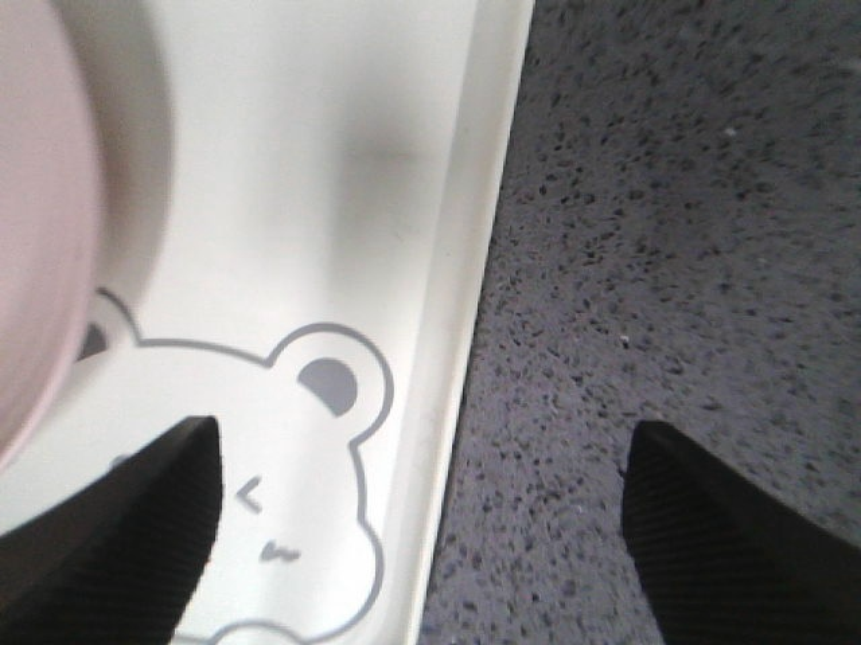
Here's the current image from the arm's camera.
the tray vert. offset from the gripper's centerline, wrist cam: 45 mm up
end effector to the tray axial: 79 mm
